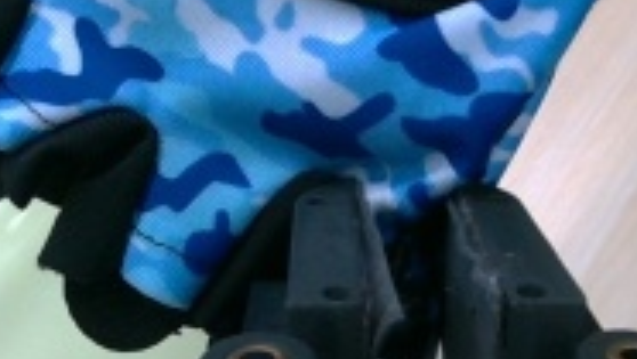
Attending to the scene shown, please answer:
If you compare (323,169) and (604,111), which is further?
(604,111)

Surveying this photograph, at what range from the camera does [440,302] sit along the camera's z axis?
0.10m

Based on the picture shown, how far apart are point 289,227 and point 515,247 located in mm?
27

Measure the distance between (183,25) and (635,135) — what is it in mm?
242

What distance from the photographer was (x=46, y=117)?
0.09 metres

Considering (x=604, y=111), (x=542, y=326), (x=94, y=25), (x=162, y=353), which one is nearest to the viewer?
(x=542, y=326)

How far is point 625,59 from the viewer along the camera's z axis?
30.6 centimetres

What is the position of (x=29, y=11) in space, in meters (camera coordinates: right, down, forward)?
(-0.035, -0.020, 0.090)

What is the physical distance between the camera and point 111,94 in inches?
3.52

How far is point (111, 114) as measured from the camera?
8.9 cm

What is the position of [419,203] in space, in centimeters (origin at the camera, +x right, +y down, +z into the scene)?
(1.2, 0.3, 9.1)

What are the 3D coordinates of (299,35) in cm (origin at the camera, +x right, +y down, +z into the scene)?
(-0.2, -1.6, 8.6)

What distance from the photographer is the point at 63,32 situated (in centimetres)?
9.0

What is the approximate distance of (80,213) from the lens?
9.2 centimetres

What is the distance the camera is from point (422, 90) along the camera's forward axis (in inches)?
3.36

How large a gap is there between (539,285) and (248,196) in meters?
0.04

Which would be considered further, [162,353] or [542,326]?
[162,353]

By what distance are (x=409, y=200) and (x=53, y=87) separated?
1.76 inches

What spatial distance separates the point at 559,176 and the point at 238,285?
0.22m

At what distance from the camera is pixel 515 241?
0.08 m

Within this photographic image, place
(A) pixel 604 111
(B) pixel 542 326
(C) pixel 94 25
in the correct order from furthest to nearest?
(A) pixel 604 111
(C) pixel 94 25
(B) pixel 542 326

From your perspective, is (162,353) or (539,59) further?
(162,353)
